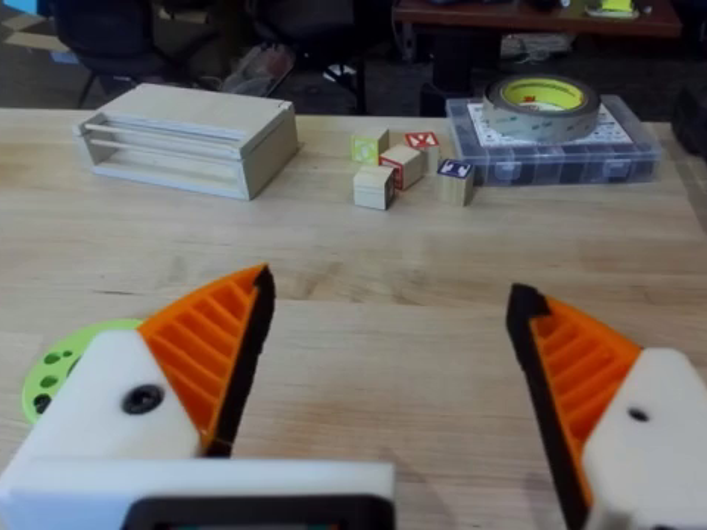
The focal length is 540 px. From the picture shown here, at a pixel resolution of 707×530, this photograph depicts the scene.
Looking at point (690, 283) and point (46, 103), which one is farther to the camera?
point (46, 103)

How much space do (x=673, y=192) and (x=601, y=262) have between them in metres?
0.143

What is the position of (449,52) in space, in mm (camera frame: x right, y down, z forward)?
(258, -569, 1417)

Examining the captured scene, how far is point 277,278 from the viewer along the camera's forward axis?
429mm

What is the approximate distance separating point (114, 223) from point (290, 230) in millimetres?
161

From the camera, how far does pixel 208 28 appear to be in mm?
2278

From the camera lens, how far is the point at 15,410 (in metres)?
0.348

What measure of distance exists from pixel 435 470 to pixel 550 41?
3.060 metres

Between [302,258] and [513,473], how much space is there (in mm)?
233

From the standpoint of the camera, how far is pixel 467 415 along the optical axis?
1.066 feet

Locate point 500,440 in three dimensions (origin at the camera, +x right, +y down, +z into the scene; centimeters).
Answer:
(8.5, 10.3, 31.1)

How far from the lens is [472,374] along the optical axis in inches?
13.68

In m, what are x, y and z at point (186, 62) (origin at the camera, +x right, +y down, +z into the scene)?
(-0.662, -0.807, 2.172)

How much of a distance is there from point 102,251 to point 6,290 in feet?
0.241

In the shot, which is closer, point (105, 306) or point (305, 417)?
point (305, 417)

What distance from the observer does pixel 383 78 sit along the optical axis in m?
2.977

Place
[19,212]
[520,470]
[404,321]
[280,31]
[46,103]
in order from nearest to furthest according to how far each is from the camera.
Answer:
[520,470] < [404,321] < [19,212] < [280,31] < [46,103]

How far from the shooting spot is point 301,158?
1.872ft

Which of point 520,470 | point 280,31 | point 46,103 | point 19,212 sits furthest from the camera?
point 46,103

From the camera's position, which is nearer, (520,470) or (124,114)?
(520,470)

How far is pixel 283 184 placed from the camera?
1.751ft

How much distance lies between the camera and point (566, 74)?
9.497 feet

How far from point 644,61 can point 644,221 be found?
3.128 meters
